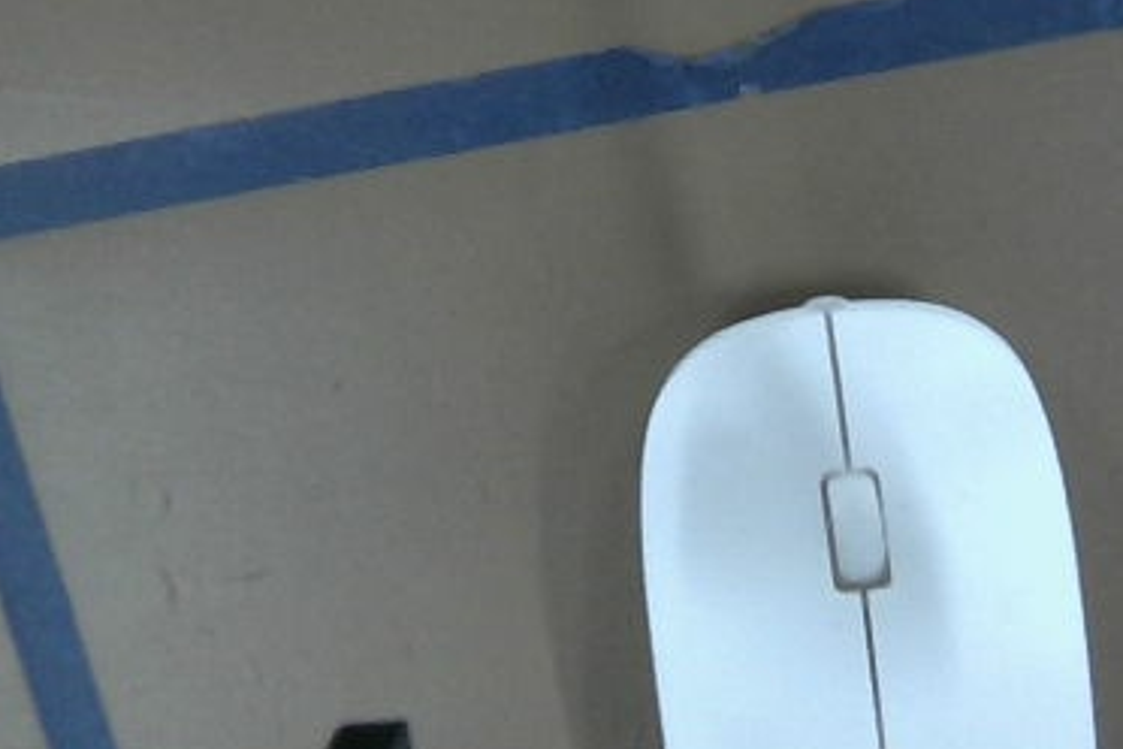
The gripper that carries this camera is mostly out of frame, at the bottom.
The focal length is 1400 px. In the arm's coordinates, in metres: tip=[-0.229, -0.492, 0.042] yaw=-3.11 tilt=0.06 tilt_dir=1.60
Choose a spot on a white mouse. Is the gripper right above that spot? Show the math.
White mouse: at (858, 548)
Where the gripper would land: (817, 646)
Gap right in the image ≈ 0.005 m
Gap up in the image ≈ 0.014 m
Image right, in the arm's axes = (cos(yaw), sin(yaw)) = (cos(-3.11), sin(-3.11)) = (-1.000, -0.032)
Image up, in the arm's axes = (-sin(yaw), cos(yaw)) = (0.032, -1.000)
Move = gap right × image right + gap up × image up = 0.005 × (-1.000, -0.032) + 0.014 × (0.032, -1.000) = (-0.005, -0.014) m
Goal = tip + move = (-0.229, -0.492) + (-0.005, -0.014) = (-0.234, -0.506) m
Length of the move = √((-0.005)² + (-0.014)²) = 0.015 m
Lined up (within 0.02 m)? 0.015 < 0.02, so yes
